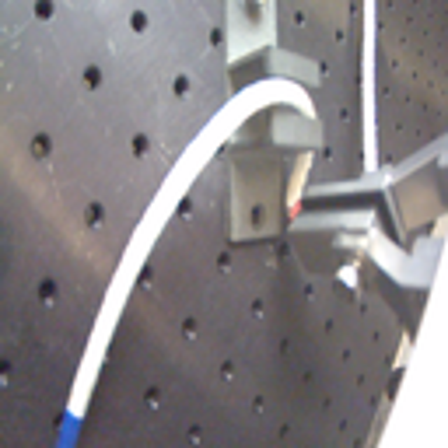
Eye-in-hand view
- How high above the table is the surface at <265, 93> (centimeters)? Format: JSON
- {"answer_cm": 3.3}
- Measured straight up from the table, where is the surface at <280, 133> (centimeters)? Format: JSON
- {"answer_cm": 2.8}
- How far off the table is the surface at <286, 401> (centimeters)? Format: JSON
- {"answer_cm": 0.0}
